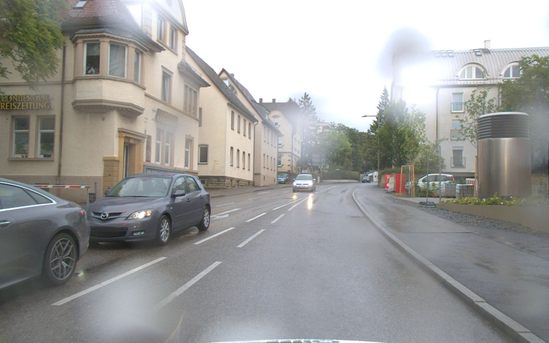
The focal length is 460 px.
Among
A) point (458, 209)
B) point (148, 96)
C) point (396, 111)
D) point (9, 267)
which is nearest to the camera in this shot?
point (9, 267)

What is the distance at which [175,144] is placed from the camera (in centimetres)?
2839

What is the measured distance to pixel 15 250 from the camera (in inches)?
203

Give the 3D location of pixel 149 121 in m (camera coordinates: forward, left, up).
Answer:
(25.06, 7.01, 2.42)

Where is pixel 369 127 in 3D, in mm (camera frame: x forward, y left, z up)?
(64289, -12667, 5402)

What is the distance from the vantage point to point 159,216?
920 cm

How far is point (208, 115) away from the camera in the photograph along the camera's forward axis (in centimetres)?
3955

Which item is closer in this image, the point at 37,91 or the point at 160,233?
the point at 160,233

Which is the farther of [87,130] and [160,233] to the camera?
[87,130]

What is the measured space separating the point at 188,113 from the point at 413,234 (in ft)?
72.3

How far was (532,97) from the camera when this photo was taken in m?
41.8

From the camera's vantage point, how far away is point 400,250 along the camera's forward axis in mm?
9392

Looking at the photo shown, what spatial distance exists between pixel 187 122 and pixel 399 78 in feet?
96.9

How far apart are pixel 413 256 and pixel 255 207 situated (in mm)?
11367

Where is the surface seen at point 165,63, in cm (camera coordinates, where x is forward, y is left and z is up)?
(2705, 663, 587)

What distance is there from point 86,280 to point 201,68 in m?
33.2

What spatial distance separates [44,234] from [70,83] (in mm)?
18685

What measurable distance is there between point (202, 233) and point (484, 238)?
21.7 feet

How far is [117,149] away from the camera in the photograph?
2182 cm

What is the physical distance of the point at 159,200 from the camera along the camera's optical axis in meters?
9.54

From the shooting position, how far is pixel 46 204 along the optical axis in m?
6.06

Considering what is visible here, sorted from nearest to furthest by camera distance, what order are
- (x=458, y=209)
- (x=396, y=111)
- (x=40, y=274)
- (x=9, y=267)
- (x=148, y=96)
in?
(x=9, y=267) < (x=40, y=274) < (x=458, y=209) < (x=148, y=96) < (x=396, y=111)

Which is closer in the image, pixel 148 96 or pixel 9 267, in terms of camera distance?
pixel 9 267
